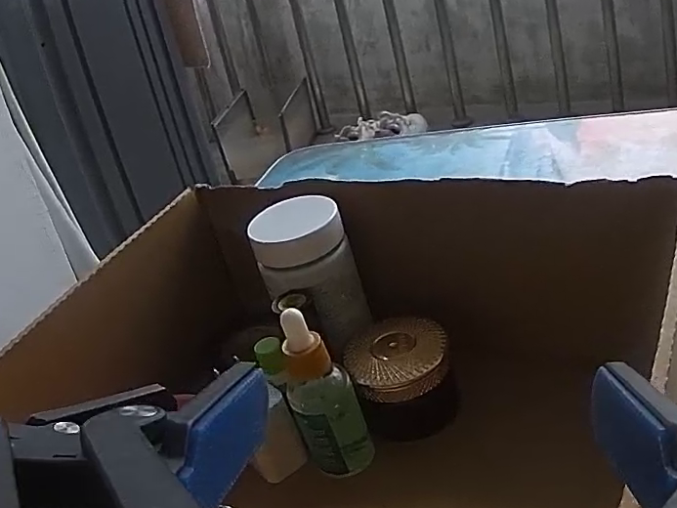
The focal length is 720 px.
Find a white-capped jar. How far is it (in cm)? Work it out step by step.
Position in the image: (299, 243)
Edge pixels: (269, 290), (354, 262)
Size in pixels = sqrt((354 - 269)^2 + (290 - 262)^2) = 89 px
Real size: about 4.7 cm
Distance = focal length * real size / size in pixels = 720 * 4.7 / 89 = 38.0 cm
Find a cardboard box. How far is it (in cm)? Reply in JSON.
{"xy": [543, 283], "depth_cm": 36.4}
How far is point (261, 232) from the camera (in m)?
0.361
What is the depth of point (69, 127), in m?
1.183
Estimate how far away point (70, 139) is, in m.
1.188
